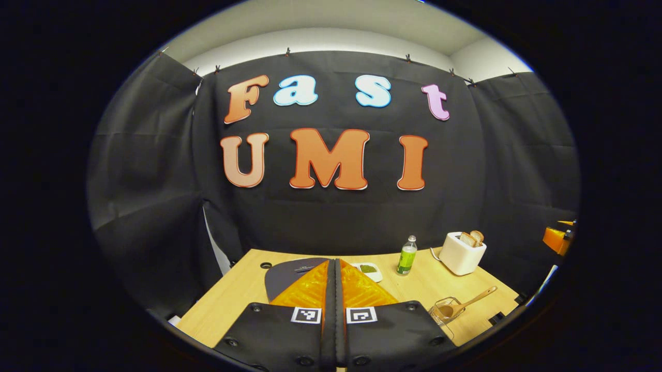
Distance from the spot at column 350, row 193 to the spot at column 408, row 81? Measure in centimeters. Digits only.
81.4
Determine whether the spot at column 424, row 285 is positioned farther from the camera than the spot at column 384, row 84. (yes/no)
no
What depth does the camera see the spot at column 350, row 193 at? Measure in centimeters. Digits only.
78.6
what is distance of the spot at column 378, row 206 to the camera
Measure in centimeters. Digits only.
79.3
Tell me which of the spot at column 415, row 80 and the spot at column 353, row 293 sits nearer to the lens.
spot at column 353, row 293
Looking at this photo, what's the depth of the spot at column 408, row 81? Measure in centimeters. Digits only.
67.7
